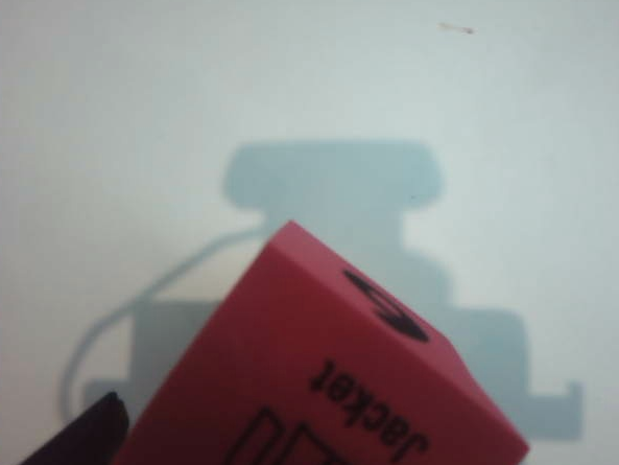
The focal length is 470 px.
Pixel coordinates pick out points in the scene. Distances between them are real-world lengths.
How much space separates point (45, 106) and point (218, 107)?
7.6 cm

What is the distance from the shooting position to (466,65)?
0.608 ft

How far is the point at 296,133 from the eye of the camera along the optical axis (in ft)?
0.628

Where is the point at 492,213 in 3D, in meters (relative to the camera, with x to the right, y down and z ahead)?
(0.069, -0.007, 0.178)

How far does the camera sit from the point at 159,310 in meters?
0.191

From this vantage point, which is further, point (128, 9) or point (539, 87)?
point (128, 9)

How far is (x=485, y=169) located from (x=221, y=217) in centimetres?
10.5

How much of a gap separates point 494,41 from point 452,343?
118mm

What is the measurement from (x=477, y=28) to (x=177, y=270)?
0.153 meters

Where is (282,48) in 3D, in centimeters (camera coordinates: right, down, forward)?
(-1.1, -7.6, 19.6)

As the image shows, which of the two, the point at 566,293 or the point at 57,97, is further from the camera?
the point at 57,97

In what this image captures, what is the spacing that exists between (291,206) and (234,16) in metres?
0.085

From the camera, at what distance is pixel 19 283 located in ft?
0.657

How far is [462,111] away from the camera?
18.4cm

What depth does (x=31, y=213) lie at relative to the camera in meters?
0.203

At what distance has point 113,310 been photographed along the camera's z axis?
19.4cm

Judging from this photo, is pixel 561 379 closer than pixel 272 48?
Yes

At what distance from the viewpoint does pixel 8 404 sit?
0.641 ft

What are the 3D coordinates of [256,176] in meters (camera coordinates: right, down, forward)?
(-0.021, -0.023, 0.192)

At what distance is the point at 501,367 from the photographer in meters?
0.173

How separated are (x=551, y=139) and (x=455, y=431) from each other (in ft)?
0.466
